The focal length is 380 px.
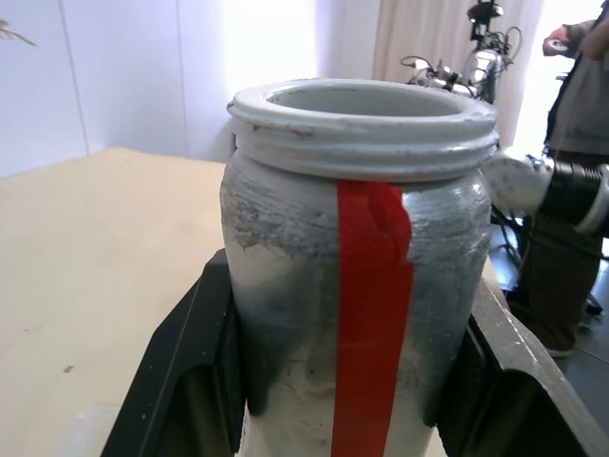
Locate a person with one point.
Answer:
(576, 143)

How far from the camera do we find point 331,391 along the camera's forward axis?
0.206 ft

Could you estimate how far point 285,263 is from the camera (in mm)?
57

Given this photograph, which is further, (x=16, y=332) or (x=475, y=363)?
(x=16, y=332)

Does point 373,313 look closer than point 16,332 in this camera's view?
Yes

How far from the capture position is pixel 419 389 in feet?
0.21

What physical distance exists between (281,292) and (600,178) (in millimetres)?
385

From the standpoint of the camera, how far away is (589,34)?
958 millimetres

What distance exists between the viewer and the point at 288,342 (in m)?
0.06

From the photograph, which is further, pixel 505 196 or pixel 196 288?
pixel 505 196

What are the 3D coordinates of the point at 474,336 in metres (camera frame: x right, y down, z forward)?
(0.029, 0.018, 0.063)

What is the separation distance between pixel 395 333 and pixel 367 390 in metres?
0.01

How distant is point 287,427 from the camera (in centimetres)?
7.0

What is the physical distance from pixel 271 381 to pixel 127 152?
33.72 inches

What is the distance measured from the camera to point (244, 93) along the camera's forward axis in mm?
64

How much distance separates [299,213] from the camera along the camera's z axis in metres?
0.06

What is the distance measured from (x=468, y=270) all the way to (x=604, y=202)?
358mm

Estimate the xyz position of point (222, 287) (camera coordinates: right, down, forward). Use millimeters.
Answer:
(-15, 11, 71)
